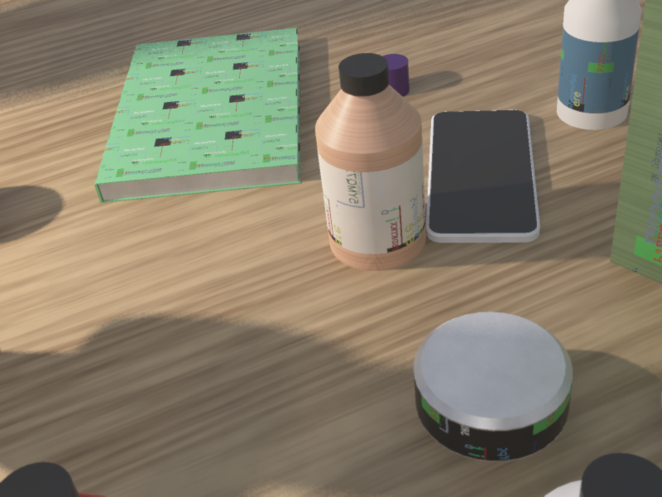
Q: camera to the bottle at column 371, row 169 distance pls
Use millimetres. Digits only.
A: 543
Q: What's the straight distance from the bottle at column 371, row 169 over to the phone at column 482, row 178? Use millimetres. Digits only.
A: 137
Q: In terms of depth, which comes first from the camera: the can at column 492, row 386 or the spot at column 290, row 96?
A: can at column 492, row 386
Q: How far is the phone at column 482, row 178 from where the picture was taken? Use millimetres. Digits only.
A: 651
